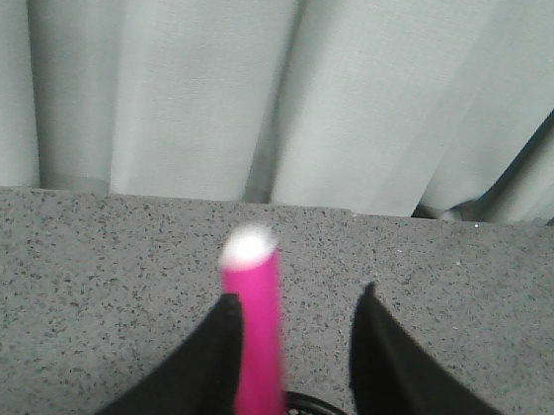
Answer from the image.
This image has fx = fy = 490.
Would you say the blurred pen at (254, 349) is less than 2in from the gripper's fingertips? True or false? True.
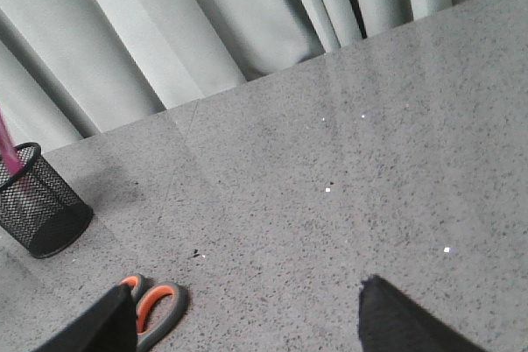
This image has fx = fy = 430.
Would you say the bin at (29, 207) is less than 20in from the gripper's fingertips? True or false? True.
